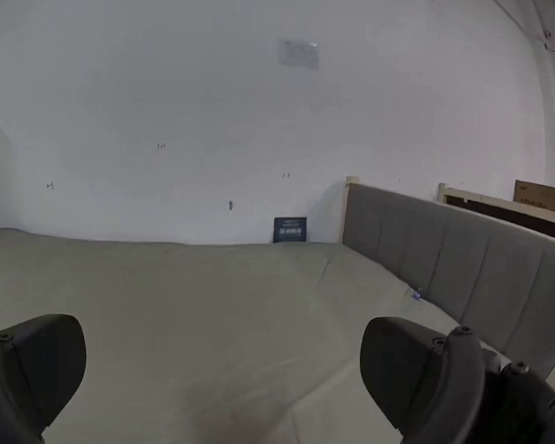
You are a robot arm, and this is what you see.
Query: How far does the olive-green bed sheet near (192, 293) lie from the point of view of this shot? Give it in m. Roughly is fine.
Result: It's roughly 0.70 metres from the lens.
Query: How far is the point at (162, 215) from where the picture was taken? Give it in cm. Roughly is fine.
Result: Around 110 centimetres.
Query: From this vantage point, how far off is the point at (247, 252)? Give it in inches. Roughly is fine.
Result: Roughly 42 inches.
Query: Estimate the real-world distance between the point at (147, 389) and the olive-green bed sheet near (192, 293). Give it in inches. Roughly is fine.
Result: 14 inches
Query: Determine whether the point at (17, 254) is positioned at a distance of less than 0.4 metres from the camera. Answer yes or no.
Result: no
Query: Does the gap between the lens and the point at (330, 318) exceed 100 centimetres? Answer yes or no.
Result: no
